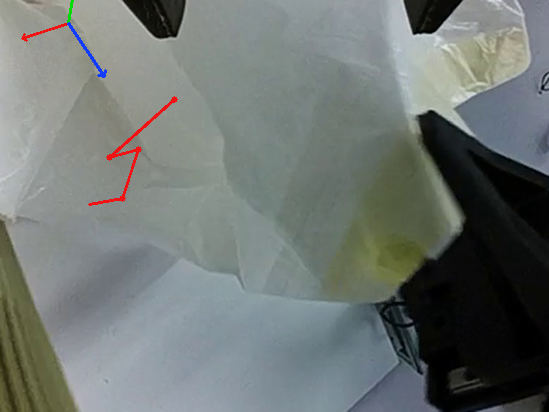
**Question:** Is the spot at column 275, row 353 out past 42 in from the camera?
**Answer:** no

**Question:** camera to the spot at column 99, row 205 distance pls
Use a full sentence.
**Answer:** In camera coordinates, the spot at column 99, row 205 has a depth of 13.6 in.

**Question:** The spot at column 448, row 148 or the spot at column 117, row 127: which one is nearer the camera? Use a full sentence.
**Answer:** Depth-wise, of the spot at column 448, row 148 and the spot at column 117, row 127, the nearer is the spot at column 448, row 148.

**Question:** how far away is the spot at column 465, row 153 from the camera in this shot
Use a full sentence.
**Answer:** The camera is separated from the spot at column 465, row 153 by 5.0 in.

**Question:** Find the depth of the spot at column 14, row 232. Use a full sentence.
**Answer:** The distance from the camera to the spot at column 14, row 232 comes out to 12.4 in.

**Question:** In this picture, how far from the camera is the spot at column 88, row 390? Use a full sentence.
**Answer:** The distance from the camera to the spot at column 88, row 390 is 15.5 in.

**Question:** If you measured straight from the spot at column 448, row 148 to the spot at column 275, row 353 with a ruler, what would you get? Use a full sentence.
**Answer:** From the spot at column 448, row 148 to the spot at column 275, row 353 it is 16.7 in.

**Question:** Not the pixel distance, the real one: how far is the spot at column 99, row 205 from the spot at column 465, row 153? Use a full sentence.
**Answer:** The estimated distance from the spot at column 465, row 153 to the spot at column 99, row 205 is 11.2 in.

